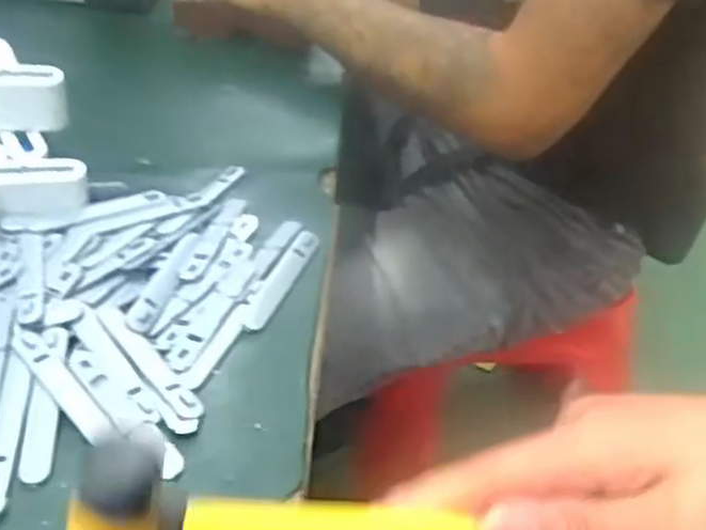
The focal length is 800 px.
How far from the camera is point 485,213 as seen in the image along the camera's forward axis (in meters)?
0.791

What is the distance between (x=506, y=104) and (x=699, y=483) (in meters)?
0.405

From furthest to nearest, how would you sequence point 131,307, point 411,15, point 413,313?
point 413,313, point 411,15, point 131,307

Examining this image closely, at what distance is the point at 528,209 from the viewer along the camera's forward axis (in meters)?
0.787

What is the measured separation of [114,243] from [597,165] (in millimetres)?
429

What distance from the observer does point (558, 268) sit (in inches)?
31.47

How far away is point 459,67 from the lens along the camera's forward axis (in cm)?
60.6

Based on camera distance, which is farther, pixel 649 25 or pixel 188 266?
pixel 649 25

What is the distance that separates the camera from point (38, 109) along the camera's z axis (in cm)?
53.8

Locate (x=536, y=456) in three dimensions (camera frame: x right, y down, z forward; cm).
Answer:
(6.1, 6.4, 26.6)

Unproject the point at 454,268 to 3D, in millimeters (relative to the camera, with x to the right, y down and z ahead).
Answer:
(100, 4, 782)

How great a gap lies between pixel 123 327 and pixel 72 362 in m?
0.034

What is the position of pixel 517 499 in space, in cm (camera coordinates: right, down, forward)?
(5.4, 7.8, 26.3)

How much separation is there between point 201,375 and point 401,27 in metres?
0.341

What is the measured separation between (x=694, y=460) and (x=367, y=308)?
544 millimetres

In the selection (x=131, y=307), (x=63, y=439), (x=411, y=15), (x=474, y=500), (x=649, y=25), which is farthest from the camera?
(x=411, y=15)

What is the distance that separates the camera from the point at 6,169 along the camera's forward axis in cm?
51.2

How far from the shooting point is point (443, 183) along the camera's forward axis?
846 mm

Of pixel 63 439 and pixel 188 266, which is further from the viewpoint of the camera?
pixel 188 266

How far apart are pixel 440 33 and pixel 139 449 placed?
39.4 cm

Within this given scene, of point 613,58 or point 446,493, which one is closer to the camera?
point 446,493

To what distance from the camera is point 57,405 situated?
1.341 feet

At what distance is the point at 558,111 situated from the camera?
610 mm
